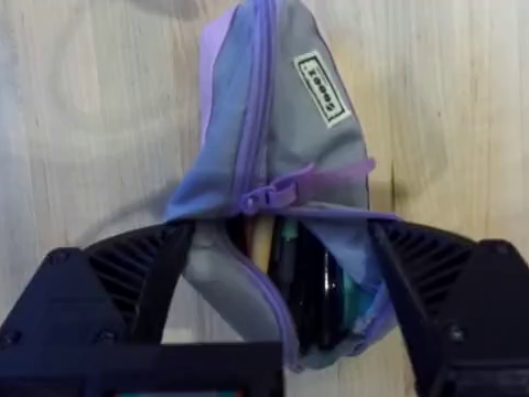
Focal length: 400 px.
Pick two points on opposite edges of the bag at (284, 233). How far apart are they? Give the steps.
Physical span ~ 19.9 cm
Edge pixels: (205, 30), (334, 359)
Span in the image = sqrt((334 - 205)**2 + (359 - 30)**2) = 353 px
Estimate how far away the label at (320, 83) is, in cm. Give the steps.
Physical span ~ 3.9 cm
Edge pixels: (304, 54), (340, 121)
Span in the image = sqrt((340 - 304)**2 + (121 - 54)**2) = 76 px
Depth = focal length * physical span / span in the image = 400 * 3.9 / 76 = 20.5 cm
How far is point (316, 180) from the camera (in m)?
0.207
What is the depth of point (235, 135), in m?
0.189
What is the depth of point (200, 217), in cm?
19.3
